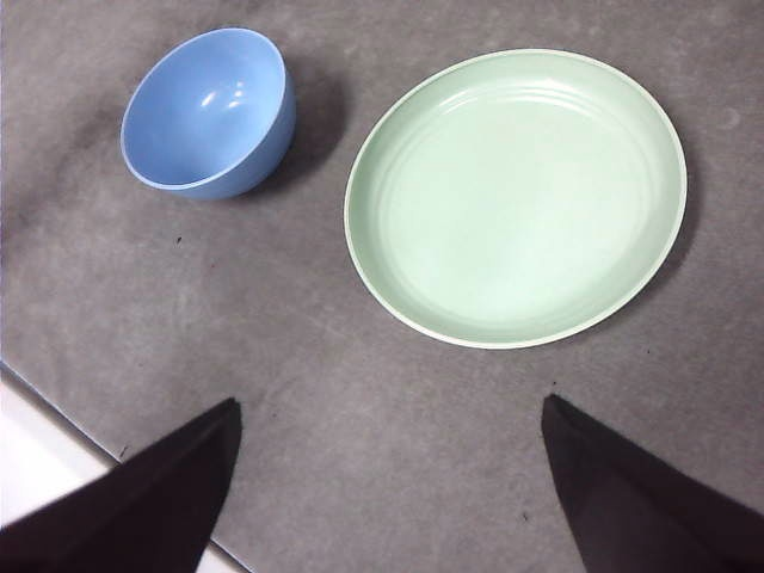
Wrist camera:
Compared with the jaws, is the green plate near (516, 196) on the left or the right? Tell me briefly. From what I can see, right.
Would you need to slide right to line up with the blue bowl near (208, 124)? no
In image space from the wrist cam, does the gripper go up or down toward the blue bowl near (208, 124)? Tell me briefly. Camera frame says up.
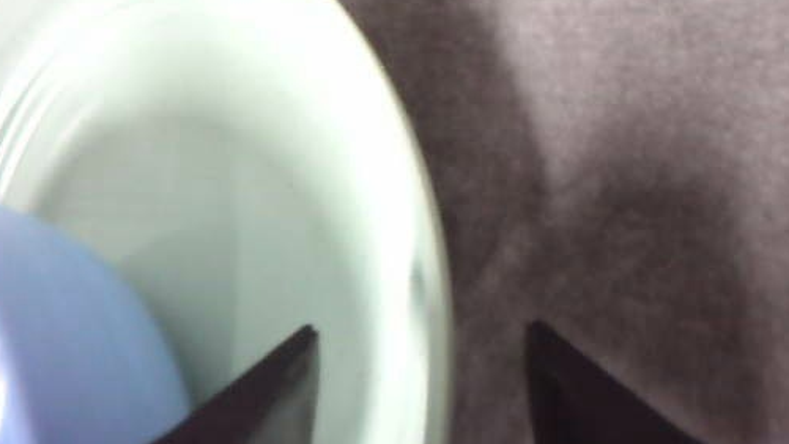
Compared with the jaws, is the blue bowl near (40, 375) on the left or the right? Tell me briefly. From what I can see, left.
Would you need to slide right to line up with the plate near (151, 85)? no
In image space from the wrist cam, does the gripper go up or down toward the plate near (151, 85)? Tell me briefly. Camera frame says up.
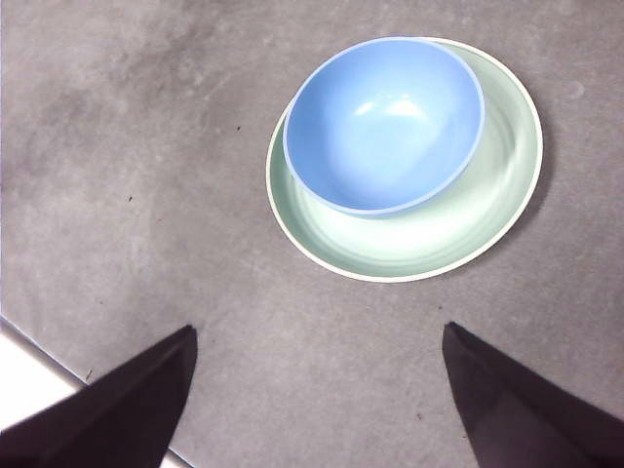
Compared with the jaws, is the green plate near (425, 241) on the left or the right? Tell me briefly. From what I can see, right.
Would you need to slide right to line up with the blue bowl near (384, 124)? yes
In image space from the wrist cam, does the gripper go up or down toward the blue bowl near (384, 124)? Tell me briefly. Camera frame says up.
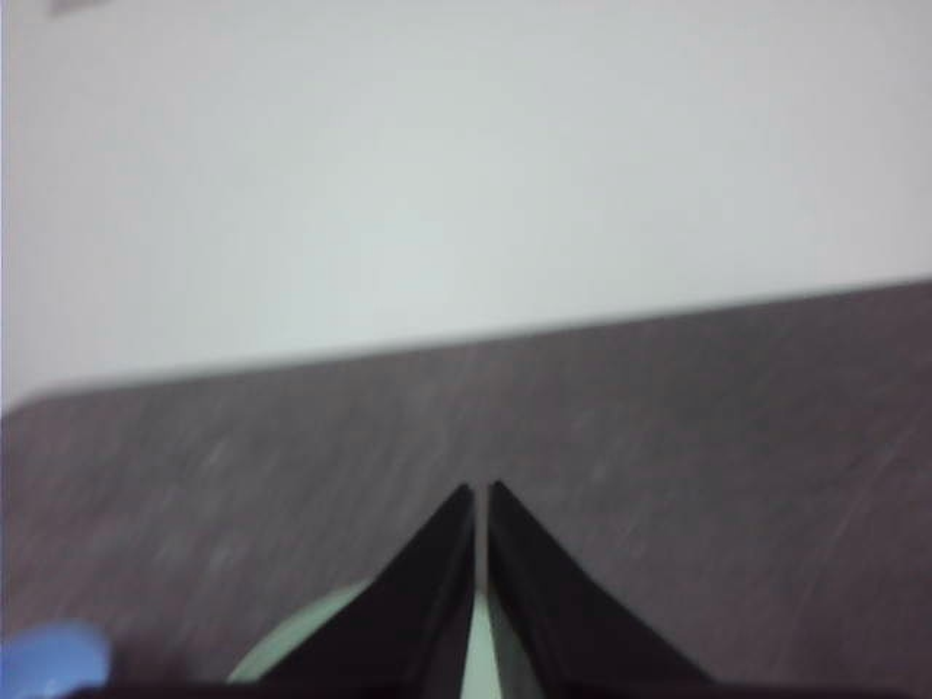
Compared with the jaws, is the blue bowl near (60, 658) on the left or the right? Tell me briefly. From what I can see, left.
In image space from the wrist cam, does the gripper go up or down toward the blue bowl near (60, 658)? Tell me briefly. Camera frame says down.
